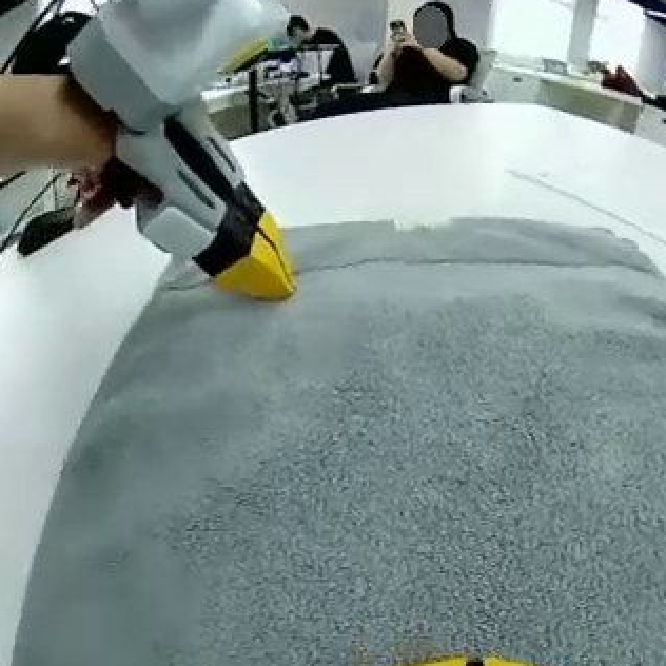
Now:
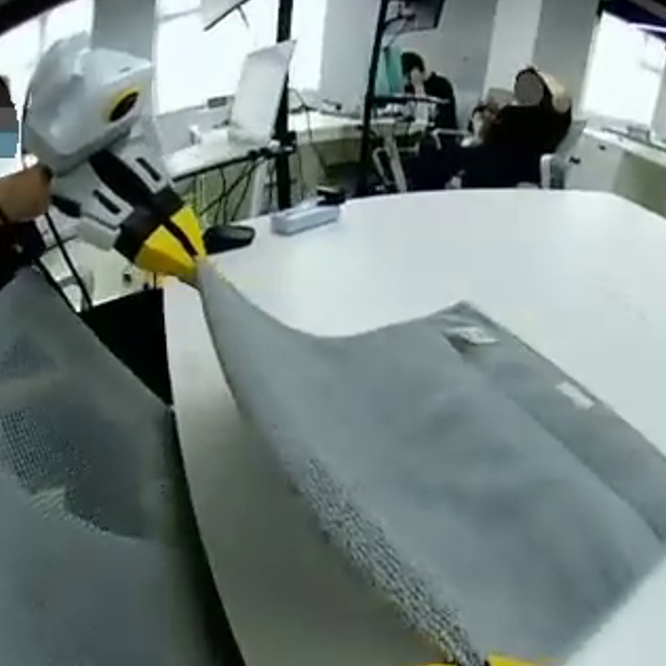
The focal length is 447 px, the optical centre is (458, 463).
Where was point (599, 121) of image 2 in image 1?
[510, 58]
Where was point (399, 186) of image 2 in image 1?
hidden
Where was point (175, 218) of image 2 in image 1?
moved
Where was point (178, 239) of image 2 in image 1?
moved
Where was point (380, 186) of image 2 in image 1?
hidden
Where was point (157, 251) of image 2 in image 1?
moved
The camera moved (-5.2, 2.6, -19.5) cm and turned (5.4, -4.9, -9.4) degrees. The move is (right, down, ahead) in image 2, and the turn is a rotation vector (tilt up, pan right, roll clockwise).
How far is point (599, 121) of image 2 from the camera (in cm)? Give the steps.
In image 1: (510, 58)
Lens distortion: too large to triangulate
Estimated depth ≈ 403.5 cm
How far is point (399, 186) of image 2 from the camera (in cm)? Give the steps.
In image 1: hidden, so can't triangulate
Estimated depth ≈ 202.8 cm
